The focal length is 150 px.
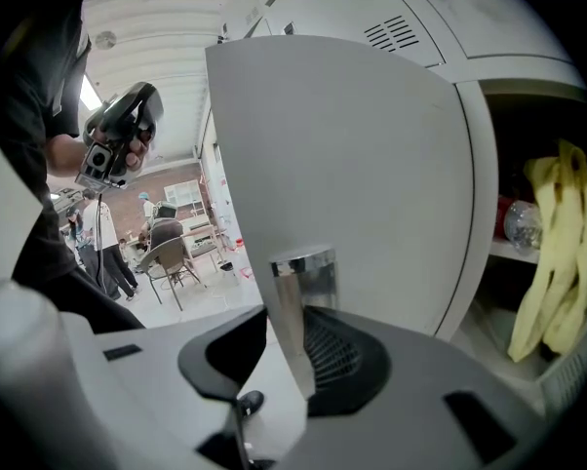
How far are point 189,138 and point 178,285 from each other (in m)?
3.620

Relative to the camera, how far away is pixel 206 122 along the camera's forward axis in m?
2.385

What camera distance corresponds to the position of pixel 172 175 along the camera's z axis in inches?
134.12

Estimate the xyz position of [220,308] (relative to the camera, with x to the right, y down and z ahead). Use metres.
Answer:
(-0.662, 0.676, 1.184)

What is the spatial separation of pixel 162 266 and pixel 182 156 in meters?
4.052

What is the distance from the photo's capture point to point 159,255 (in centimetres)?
107.5

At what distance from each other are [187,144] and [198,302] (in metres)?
4.187

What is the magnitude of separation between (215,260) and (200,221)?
96.91 inches

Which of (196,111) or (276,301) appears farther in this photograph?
(196,111)

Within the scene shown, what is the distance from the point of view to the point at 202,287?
1573 mm

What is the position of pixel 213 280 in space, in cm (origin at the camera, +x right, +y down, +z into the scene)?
(-102.7, 58.2, 170.0)

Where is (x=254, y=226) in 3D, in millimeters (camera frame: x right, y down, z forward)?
(-26, -6, 99)

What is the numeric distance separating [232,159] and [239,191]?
0.023 metres

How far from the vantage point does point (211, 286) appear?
1.575 m

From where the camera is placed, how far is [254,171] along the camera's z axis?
95 mm

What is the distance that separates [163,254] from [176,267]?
0.211 meters

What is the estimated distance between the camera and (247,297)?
1.287 meters

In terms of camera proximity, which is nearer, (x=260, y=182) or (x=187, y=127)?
(x=260, y=182)

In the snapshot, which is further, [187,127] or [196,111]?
[187,127]

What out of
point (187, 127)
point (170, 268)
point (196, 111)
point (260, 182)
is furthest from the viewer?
point (187, 127)

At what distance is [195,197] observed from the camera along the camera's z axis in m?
3.936

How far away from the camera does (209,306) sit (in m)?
1.224

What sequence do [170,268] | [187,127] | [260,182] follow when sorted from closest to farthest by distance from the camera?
1. [260,182]
2. [170,268]
3. [187,127]
